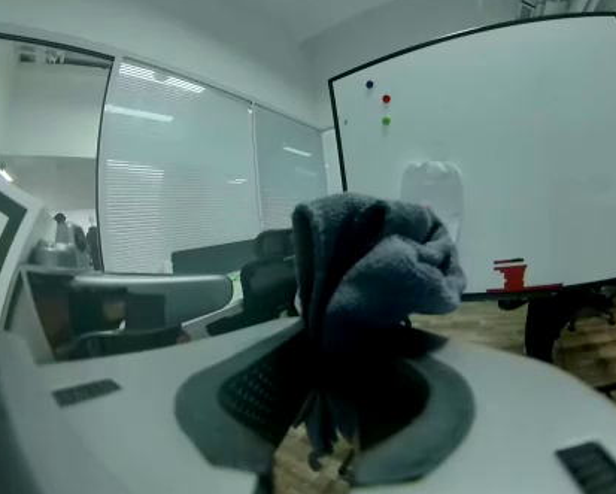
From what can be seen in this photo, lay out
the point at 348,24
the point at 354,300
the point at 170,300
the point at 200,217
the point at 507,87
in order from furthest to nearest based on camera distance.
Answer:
1. the point at 348,24
2. the point at 200,217
3. the point at 507,87
4. the point at 170,300
5. the point at 354,300

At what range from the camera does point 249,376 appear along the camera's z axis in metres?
0.070

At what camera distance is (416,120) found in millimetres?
622

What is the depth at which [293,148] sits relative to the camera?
2494 mm

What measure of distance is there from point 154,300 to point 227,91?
227.3 cm

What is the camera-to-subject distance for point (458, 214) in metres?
0.600

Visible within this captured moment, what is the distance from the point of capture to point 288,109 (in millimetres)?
2399

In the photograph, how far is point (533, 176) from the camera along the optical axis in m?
0.450

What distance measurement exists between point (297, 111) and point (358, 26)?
1.481 meters

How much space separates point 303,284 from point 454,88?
81.8 cm

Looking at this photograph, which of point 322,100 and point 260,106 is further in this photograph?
point 322,100

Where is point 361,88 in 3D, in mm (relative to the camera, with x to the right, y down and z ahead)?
(199, -596, 709)

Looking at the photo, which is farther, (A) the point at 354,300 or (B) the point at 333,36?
(B) the point at 333,36

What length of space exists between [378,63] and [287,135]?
6.332ft

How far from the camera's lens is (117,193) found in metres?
1.192

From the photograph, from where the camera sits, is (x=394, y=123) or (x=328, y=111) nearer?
(x=394, y=123)

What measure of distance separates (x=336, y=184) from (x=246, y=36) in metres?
2.153

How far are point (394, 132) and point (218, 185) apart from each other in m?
1.524

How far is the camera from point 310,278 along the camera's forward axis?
0.093m

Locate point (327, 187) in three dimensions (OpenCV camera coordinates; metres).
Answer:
(0.269, -0.833, 3.066)

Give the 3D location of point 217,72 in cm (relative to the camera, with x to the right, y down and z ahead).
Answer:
(-87.4, -155.3, 162.8)

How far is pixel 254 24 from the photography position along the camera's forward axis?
6.017 ft

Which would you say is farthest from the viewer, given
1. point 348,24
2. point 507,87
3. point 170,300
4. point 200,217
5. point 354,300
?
point 348,24
